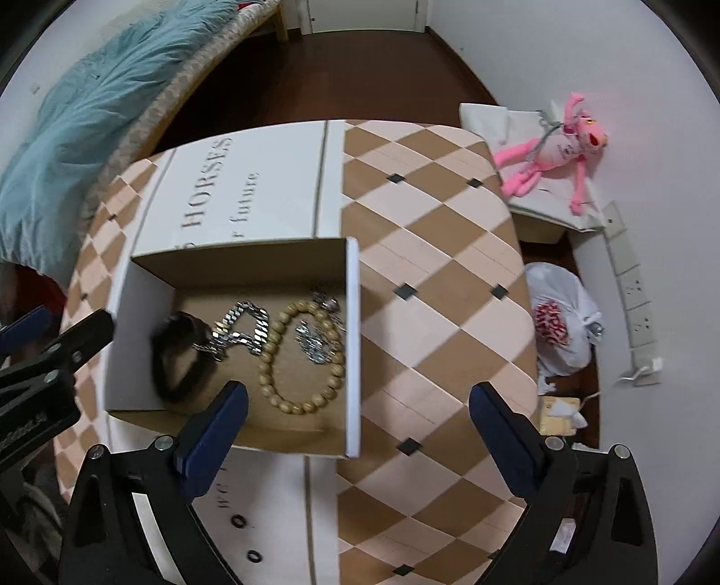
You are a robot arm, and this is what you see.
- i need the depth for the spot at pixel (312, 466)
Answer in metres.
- 0.181 metres
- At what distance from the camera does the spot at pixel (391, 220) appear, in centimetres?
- 23.9 centimetres
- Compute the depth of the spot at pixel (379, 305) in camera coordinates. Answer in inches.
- 8.5 inches
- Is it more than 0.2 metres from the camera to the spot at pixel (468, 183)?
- yes
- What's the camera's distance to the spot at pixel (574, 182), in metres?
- 0.517 metres
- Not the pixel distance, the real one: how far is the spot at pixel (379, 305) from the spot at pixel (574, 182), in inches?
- 28.3 inches
